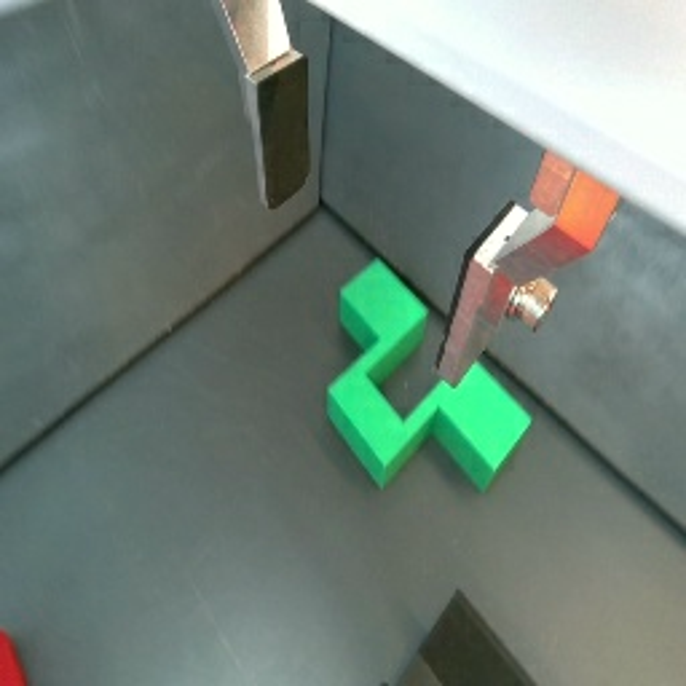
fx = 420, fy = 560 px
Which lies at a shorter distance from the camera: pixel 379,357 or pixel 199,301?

The closer one is pixel 379,357.

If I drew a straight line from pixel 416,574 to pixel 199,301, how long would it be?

Approximately 25 centimeters.

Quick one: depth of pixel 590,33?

It's about 6 centimeters away.

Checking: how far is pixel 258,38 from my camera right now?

Roughly 14 centimeters from the viewpoint.

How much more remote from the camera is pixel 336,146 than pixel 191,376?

Something like 9 centimeters.

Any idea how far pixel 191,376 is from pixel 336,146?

That's roughly 23 centimeters.

